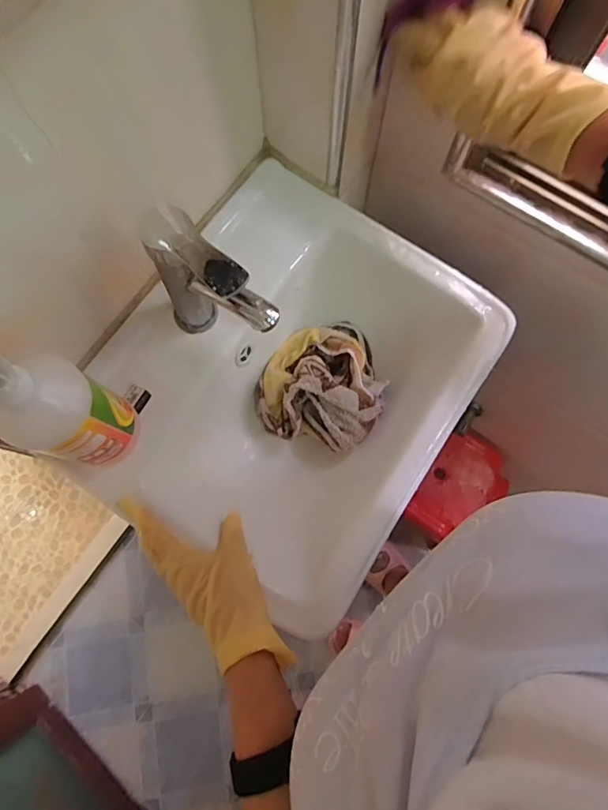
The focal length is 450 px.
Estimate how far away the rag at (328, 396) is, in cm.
55.5
